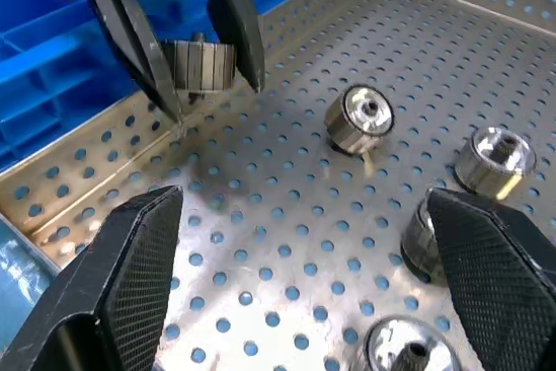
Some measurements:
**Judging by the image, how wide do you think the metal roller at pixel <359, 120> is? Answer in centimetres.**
approx. 4.1 centimetres

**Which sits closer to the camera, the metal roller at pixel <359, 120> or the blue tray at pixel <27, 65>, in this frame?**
the blue tray

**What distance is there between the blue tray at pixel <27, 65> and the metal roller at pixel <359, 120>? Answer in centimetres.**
approx. 16.7 centimetres

